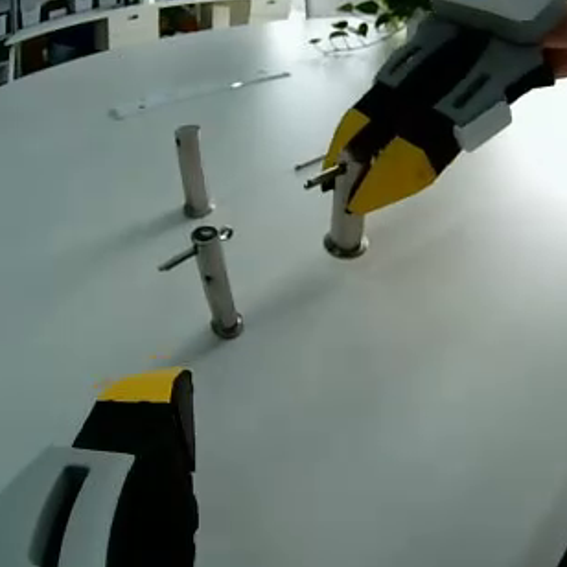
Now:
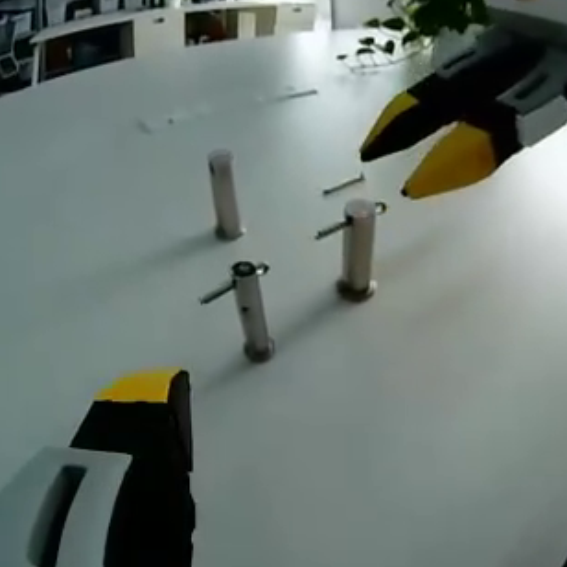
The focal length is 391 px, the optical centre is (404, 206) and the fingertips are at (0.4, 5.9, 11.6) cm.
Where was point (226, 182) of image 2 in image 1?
[192, 156]
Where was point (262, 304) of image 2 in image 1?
[226, 274]
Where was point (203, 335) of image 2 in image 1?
[173, 314]
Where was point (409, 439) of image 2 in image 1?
[392, 418]
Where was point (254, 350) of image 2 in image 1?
[223, 326]
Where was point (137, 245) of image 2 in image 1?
[107, 226]
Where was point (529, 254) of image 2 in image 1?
[504, 230]
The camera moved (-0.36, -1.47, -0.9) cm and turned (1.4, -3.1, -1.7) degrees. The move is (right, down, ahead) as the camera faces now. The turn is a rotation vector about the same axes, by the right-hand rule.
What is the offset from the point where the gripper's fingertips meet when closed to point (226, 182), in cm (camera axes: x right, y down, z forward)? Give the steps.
Same point in image 1: (192, 156)
Lens distortion: too large to triangulate
Estimated depth ≈ 25.8 cm
Right of the camera ≈ -12.8 cm
Down from the camera ≈ -1.7 cm
From the fingertips = (right, down, depth) - fingertips = (-12.8, -1.7, 25.8) - (0.4, 5.9, 11.6) = (-13.2, -7.6, 14.2) cm
If I closed now, would that point be between the fingertips? no
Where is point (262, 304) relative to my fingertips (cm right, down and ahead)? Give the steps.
Same point in image 1: (226, 274)
Lens distortion: large, but it has little effect on this depth
Corrected for the turn = (226, 274) rotated by (-1.4, 3.1, 1.7) degrees = (248, 277)
Parallax in y = 277 - 304 = -27 px
Pixels from centre = 277 - 206 = 71 px
Depth = (focal length * move down - pixels from centre * move ahead) / parallax = (391 * (-1.47) - 71 * (-0.9)) / (-27) = (-574.77 - (-63.9)) / (-27) = -510.87 / (-27) = 18.9 cm
Right of the camera ≈ -7.4 cm
Down from the camera ≈ 5.1 cm
From the fingertips = (right, down, depth) - fingertips = (-7.4, 5.1, 18.9) - (0.4, 5.9, 11.6) = (-7.8, -0.8, 7.3) cm
If I closed now, would that point be between the fingertips? no
